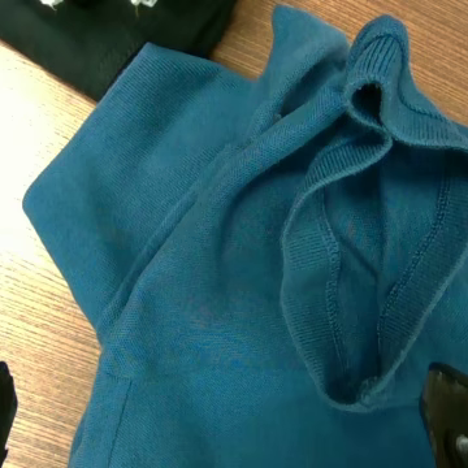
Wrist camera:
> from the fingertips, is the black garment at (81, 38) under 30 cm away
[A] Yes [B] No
[A]
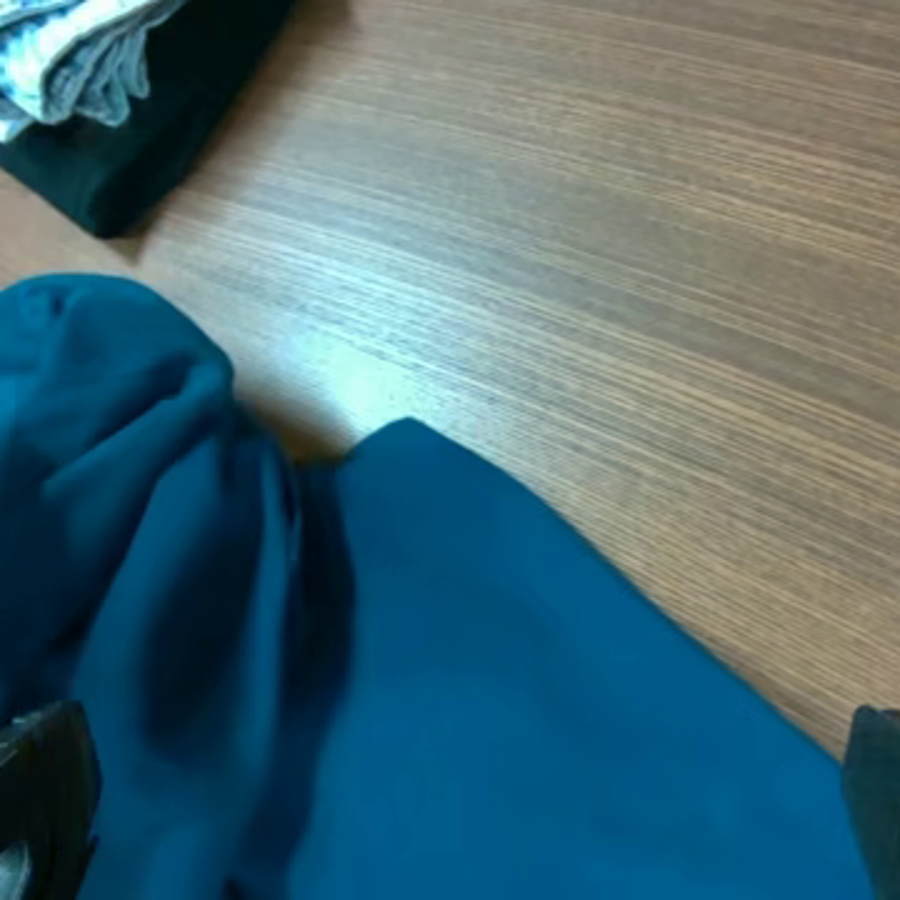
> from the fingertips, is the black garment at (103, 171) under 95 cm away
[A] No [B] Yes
[B]
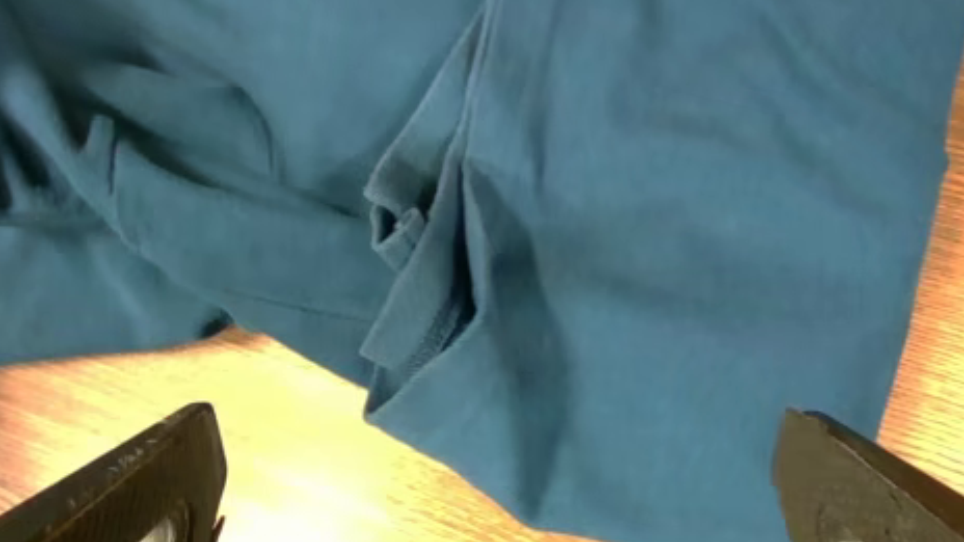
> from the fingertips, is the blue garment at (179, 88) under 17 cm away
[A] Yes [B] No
[B]
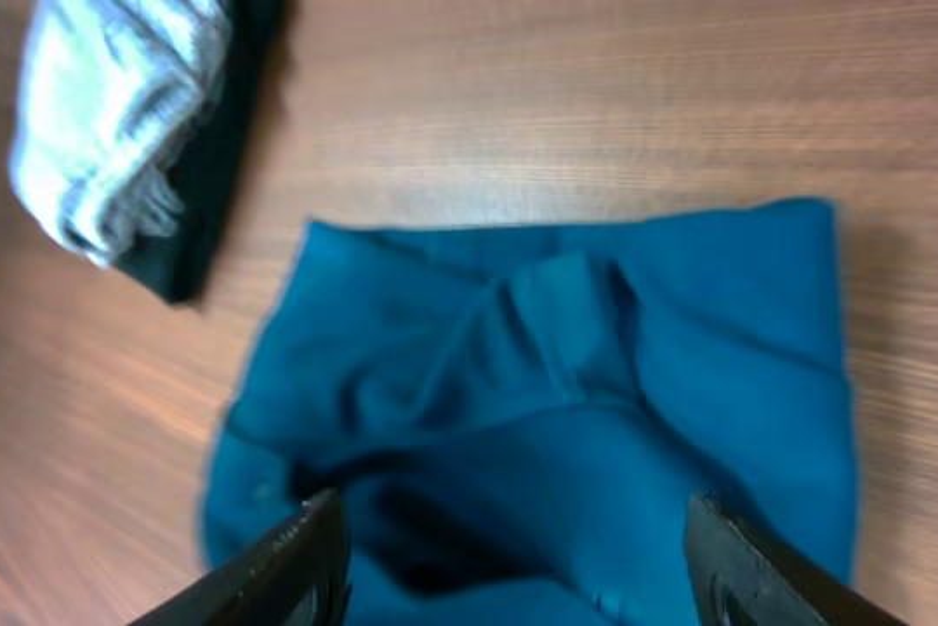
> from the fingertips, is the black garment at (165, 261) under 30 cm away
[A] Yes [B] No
[B]
